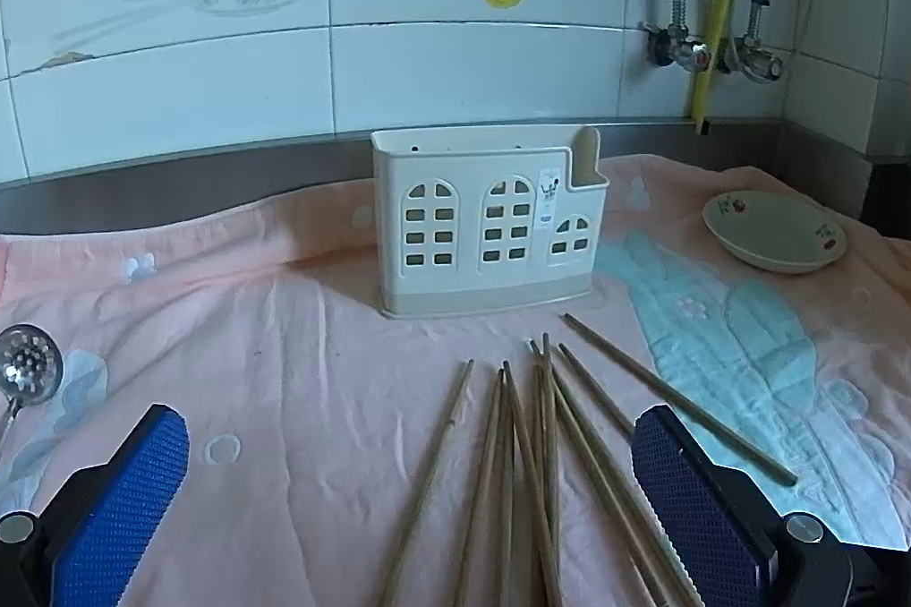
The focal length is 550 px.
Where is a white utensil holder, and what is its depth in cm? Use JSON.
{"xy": [486, 216], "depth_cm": 42.1}
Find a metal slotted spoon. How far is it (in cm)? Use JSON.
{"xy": [24, 362], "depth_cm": 34.3}
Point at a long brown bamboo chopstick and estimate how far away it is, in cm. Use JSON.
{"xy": [382, 603], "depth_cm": 23.3}
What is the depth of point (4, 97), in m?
0.42
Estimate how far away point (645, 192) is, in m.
0.62
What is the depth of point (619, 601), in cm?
22.7
